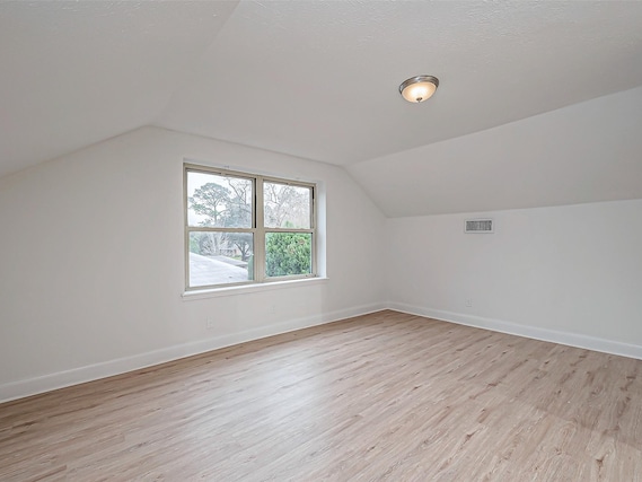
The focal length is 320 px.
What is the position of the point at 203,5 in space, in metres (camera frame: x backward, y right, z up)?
(-1.32, -0.50, 1.00)

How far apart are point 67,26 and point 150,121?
198cm

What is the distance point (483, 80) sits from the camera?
2.25 m

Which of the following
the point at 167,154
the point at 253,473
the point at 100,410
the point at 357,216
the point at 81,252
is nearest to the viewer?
the point at 253,473

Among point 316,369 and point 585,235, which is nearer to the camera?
point 316,369

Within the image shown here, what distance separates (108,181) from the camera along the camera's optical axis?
2.80 m

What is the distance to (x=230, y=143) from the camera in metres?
3.56

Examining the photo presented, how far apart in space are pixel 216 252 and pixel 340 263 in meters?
1.91

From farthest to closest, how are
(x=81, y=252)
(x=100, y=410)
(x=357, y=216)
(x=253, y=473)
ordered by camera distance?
(x=357, y=216) → (x=81, y=252) → (x=100, y=410) → (x=253, y=473)

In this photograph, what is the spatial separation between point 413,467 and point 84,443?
195 centimetres

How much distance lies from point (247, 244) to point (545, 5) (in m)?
3.31

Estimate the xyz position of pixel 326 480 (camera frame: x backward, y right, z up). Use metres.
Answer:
(-1.61, 0.03, -1.22)

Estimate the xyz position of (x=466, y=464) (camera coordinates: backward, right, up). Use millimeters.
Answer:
(-1757, 797, -1227)

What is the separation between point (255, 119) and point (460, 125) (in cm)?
197

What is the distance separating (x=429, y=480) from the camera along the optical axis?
164cm

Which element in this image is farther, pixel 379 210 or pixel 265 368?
pixel 379 210

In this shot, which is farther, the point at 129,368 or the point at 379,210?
the point at 379,210

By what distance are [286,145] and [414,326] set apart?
2.97m

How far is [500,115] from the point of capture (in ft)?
9.42

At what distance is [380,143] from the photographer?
3674 mm

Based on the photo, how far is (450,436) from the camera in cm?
200

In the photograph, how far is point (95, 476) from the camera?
1.60 meters

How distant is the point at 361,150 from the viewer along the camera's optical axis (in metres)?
3.94
